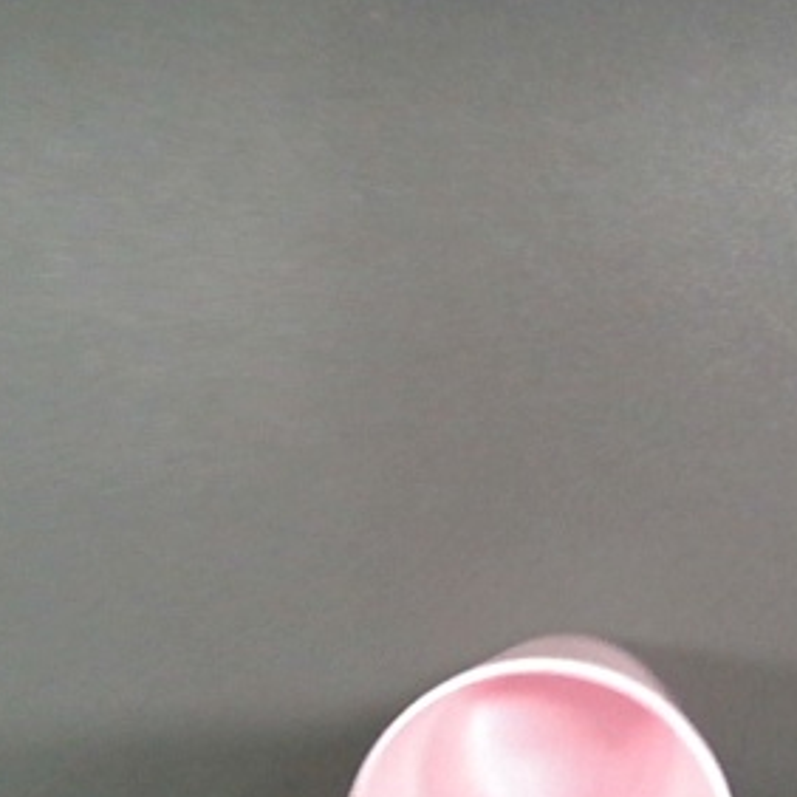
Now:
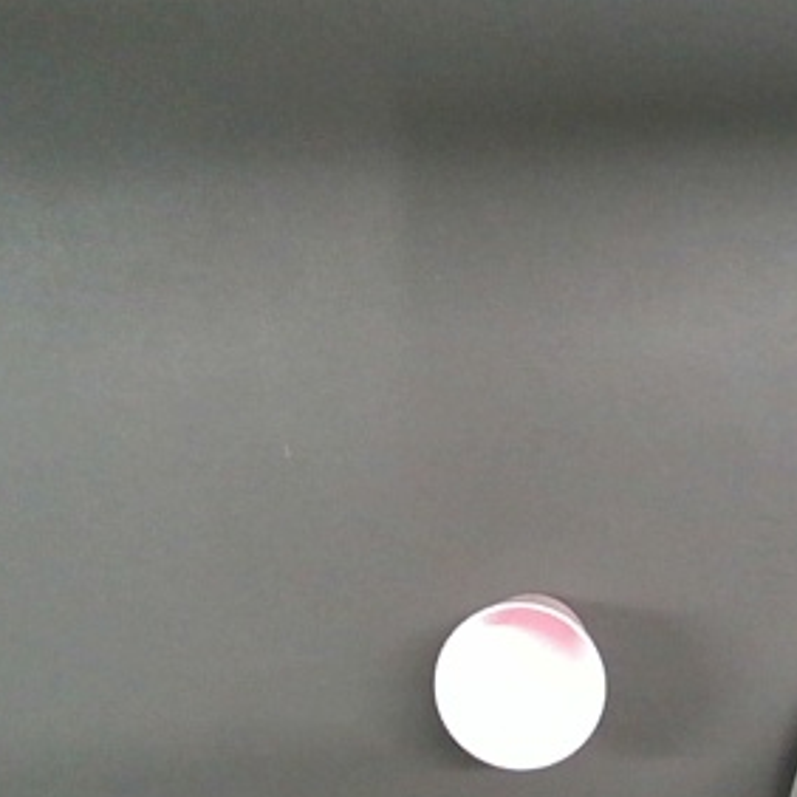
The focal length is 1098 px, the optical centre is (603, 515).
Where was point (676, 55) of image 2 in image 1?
out of view
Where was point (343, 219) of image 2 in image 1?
out of view
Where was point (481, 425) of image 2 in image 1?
[466, 301]
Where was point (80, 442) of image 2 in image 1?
out of view
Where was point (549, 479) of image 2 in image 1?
[598, 405]
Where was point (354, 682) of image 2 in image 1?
out of view
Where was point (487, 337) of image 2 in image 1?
[477, 130]
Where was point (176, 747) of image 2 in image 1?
out of view
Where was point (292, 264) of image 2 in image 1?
out of view
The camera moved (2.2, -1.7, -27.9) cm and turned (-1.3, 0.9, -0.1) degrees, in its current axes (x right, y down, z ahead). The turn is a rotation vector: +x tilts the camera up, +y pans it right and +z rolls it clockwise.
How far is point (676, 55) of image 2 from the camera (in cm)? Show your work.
Match in image 1: out of view, so can't triangulate
Depth by eye: about 55.5 cm
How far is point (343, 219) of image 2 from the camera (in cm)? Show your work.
Match in image 1: out of view, so can't triangulate
Depth by eye: about 56.1 cm
